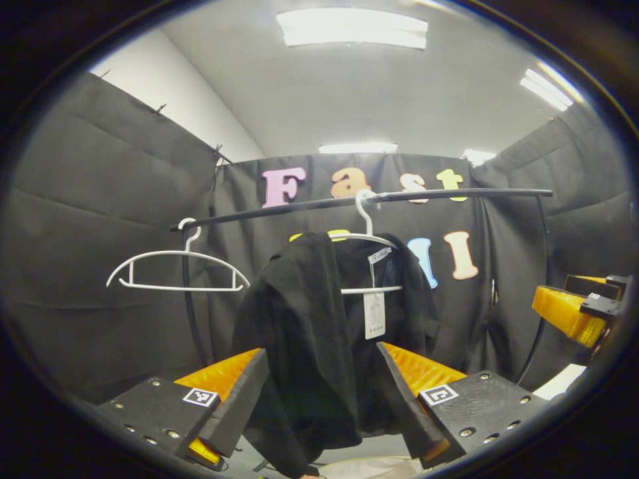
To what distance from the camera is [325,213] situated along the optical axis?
1.22m

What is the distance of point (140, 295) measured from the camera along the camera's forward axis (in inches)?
25.18

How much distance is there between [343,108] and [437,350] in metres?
2.86

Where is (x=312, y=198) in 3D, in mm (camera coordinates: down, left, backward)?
(-286, 43, -1287)

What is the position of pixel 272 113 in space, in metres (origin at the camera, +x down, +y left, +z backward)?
(-1.826, 0.592, -2.220)

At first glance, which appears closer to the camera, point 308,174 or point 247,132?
point 308,174

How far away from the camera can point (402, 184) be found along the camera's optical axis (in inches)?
47.66

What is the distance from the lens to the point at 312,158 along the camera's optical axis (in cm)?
139.1

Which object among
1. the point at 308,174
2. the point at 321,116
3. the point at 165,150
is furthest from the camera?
the point at 321,116

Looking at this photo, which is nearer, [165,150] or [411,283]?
[411,283]

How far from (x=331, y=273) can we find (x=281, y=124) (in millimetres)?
2884

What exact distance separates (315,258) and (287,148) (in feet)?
10.48

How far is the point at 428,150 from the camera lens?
8.585 feet

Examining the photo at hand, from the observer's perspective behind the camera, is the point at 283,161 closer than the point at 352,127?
Yes

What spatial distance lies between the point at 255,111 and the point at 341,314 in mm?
2836

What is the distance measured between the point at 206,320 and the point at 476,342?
1533 millimetres

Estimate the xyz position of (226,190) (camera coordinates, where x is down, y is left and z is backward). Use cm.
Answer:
(-38.2, 63.4, -132.4)

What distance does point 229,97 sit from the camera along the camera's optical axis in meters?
1.82

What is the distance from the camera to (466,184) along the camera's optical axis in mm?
1067

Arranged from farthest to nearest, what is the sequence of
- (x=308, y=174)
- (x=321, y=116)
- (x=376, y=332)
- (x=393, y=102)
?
(x=321, y=116) → (x=393, y=102) → (x=308, y=174) → (x=376, y=332)

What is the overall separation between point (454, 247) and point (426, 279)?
82.0cm

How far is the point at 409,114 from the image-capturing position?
2.05 metres

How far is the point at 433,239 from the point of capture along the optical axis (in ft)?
3.40
